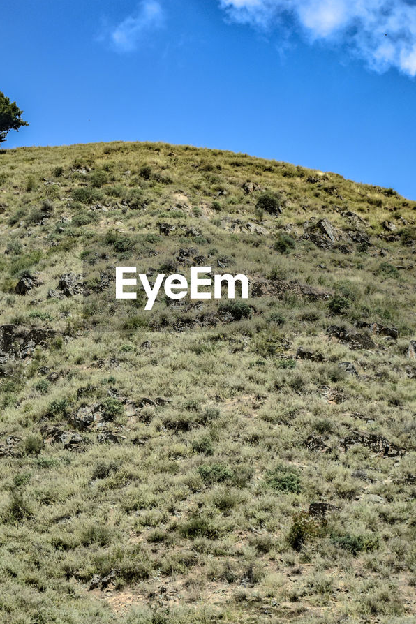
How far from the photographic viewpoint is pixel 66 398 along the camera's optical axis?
18702 millimetres

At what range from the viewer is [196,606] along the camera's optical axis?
10638 mm

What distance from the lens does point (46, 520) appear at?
13447 millimetres

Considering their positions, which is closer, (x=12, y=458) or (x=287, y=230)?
(x=12, y=458)

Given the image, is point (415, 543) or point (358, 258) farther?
point (358, 258)

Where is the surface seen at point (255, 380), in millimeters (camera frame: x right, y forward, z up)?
(1664, 19632, -2414)

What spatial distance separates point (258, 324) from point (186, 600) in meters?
13.9

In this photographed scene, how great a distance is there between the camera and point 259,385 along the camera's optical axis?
1935cm

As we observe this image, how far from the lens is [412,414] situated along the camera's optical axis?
1787 centimetres

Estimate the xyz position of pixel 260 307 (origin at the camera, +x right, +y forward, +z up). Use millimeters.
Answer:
(2374, 25117, 235)

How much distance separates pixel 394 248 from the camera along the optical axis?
132 feet

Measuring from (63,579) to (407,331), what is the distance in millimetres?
18415

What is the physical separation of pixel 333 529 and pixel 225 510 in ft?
8.46

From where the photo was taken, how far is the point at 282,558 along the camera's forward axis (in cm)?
1198

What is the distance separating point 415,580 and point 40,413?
12202 millimetres

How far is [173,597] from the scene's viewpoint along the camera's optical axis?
36.1 ft

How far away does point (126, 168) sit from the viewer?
43714 mm

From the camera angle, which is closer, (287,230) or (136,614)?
(136,614)

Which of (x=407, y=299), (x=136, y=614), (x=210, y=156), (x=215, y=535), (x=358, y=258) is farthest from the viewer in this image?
(x=210, y=156)

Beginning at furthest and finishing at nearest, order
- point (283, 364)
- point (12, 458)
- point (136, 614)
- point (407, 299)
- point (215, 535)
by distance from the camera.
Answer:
1. point (407, 299)
2. point (283, 364)
3. point (12, 458)
4. point (215, 535)
5. point (136, 614)

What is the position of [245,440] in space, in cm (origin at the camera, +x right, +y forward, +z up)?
(109, 1636, -378)

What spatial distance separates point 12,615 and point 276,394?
1110cm

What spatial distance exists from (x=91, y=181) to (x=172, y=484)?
1255 inches
